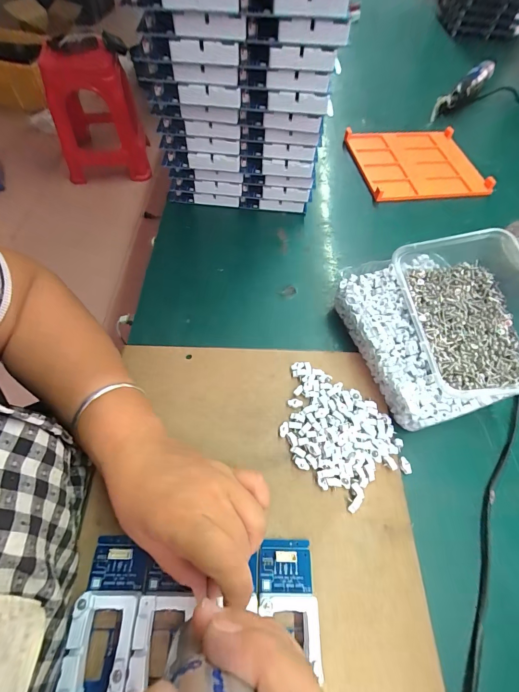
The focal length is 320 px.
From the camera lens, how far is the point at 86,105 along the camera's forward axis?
1760 mm

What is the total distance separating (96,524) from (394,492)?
9.64 inches

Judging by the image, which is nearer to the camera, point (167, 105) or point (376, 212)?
point (167, 105)

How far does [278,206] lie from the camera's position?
17.63 inches

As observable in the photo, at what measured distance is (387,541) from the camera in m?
0.259

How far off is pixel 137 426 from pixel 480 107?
82.4 cm

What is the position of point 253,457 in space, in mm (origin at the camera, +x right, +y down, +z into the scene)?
(-5, 99, 285)

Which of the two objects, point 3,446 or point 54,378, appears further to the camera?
point 54,378

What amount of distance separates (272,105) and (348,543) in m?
0.415

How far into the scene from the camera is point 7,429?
0.175 meters

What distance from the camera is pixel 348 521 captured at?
10.42 inches

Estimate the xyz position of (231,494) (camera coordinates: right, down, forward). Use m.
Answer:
(-0.019, 0.100, 0.217)

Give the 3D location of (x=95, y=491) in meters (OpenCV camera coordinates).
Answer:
(-0.132, 0.117, 0.259)

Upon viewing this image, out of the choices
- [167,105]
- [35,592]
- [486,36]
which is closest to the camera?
[35,592]

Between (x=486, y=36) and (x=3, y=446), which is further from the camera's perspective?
(x=486, y=36)

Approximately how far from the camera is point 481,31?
75.2 centimetres

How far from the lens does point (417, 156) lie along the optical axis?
517mm

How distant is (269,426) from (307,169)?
30.9cm

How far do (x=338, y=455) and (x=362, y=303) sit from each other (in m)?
0.152

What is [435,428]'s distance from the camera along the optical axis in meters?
0.301

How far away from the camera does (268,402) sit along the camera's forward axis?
1.017 feet

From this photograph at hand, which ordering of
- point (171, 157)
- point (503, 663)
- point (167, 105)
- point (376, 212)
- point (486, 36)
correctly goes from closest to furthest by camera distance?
point (503, 663), point (167, 105), point (171, 157), point (376, 212), point (486, 36)

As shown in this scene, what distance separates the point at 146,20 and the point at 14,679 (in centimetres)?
46.1
